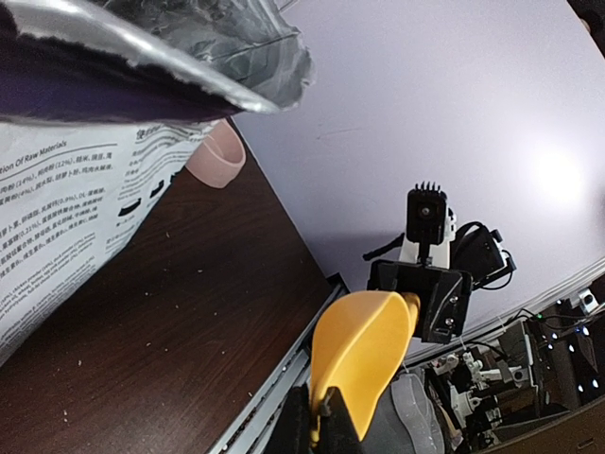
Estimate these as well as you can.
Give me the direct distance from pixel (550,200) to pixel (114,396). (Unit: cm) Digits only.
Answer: 89
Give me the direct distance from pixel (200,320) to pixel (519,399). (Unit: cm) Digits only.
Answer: 390
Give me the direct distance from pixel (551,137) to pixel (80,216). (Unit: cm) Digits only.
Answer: 86
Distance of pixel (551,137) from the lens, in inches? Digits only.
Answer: 23
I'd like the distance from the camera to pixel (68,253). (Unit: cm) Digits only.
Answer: 11
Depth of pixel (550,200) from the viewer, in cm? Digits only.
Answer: 62
